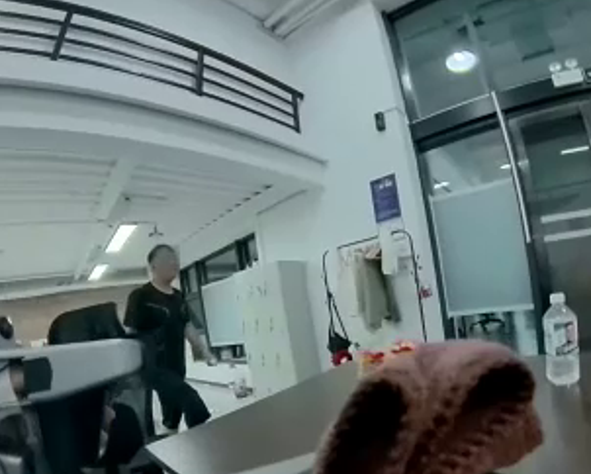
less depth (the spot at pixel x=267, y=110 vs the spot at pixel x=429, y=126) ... the spot at pixel x=429, y=126
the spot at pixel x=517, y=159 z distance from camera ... 2.18 m
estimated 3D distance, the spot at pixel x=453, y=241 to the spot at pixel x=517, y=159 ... 0.98 m
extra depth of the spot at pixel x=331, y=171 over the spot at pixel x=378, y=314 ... 0.93 m
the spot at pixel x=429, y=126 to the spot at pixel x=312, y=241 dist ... 1.77 m
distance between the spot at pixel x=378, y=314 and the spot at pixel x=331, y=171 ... 1.69 m
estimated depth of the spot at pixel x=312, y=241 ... 3.43 m
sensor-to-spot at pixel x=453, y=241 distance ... 2.60 m
